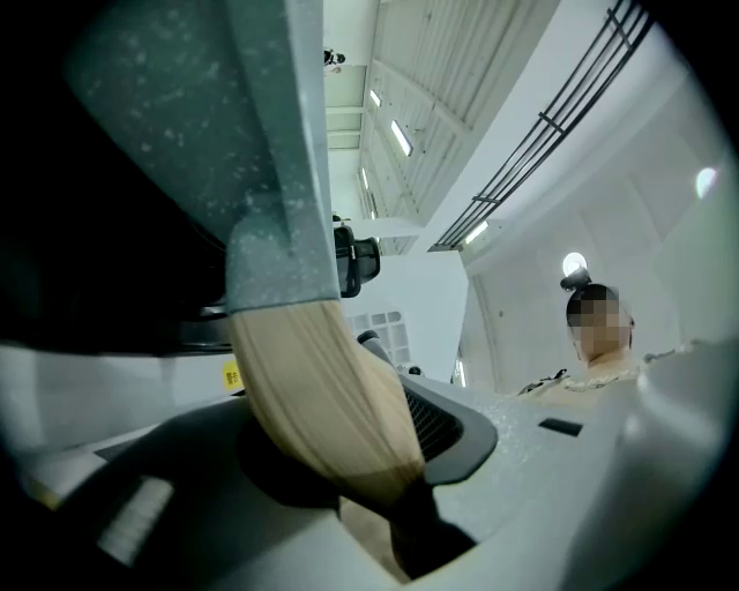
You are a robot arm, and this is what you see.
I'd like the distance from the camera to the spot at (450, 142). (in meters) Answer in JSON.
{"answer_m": 1.66}
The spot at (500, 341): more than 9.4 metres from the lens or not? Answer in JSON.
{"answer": false}
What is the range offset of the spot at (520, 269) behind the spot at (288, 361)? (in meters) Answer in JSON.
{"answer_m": 3.26}
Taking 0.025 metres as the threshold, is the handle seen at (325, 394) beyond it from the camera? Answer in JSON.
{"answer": true}
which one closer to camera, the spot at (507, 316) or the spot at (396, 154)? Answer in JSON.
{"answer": "spot at (396, 154)"}
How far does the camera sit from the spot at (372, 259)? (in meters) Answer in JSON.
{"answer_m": 1.04}
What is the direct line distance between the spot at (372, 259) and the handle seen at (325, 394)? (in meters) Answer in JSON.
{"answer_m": 1.02}
